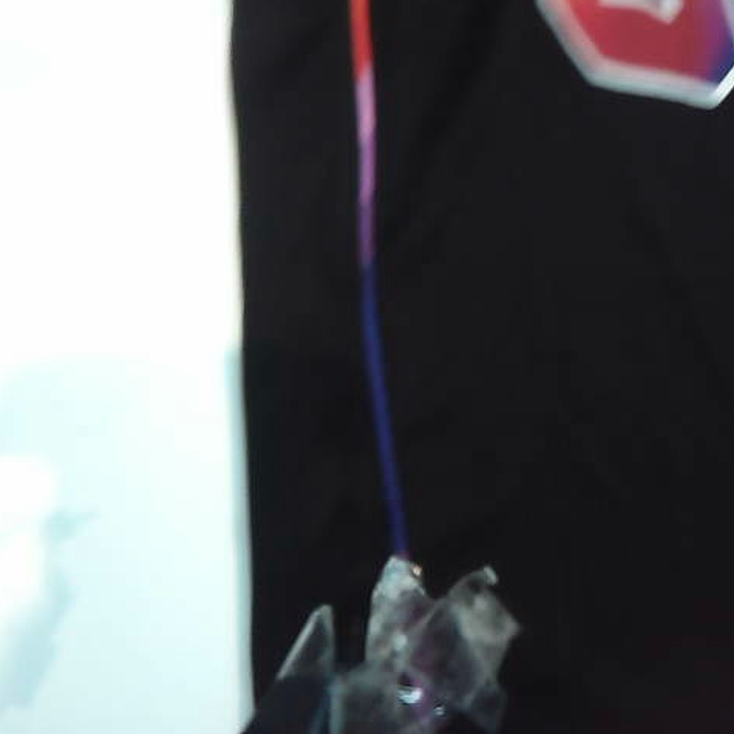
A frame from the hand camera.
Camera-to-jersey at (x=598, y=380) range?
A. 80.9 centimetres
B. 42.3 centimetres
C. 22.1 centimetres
C
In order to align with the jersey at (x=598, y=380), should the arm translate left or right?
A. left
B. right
B
